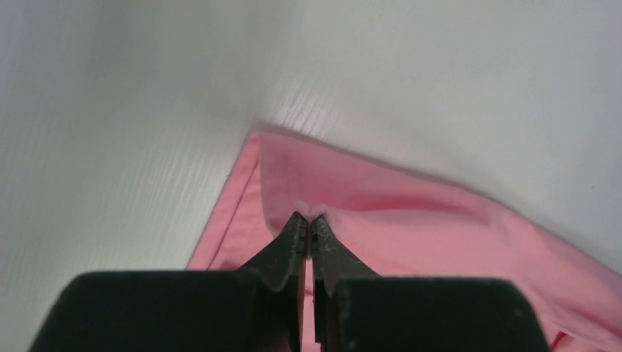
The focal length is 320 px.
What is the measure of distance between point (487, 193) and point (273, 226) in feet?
0.570

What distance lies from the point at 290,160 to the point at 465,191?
0.141 metres

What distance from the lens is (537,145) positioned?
0.810ft

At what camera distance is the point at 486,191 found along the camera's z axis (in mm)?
253

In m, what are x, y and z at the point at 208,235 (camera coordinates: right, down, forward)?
(-0.071, 0.038, 0.214)

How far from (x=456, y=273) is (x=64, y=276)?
11.44 inches

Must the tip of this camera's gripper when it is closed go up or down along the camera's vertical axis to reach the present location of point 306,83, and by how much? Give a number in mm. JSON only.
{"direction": "up", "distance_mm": 78}

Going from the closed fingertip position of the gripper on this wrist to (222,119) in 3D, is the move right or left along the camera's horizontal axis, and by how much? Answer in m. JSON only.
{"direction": "left", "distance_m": 0.052}

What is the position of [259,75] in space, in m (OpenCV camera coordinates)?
(-0.031, -0.061, 0.186)

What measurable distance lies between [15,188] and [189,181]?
9.5cm

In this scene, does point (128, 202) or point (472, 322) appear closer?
point (472, 322)

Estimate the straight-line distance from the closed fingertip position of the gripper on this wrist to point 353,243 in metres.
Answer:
0.093

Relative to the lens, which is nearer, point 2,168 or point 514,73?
point 2,168

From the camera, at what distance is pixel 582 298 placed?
0.990 feet

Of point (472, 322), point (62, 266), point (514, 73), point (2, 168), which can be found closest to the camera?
point (472, 322)

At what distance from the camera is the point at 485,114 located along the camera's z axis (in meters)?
0.227

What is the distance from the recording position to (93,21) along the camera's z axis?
160mm

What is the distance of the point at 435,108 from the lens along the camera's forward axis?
0.217 metres

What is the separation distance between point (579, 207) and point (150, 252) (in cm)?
35.8

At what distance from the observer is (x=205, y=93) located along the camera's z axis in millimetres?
183

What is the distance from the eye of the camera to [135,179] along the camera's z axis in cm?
19.1

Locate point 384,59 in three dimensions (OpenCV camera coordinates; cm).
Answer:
(4.5, -7.6, 19.8)

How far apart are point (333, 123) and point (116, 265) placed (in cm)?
17.1

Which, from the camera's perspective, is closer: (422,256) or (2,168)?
(2,168)

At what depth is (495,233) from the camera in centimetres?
26.0

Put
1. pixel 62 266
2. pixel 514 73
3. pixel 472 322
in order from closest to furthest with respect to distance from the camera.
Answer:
pixel 472 322, pixel 62 266, pixel 514 73

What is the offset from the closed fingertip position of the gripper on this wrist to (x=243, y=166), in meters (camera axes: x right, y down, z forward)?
(-0.042, -0.027, 0.054)
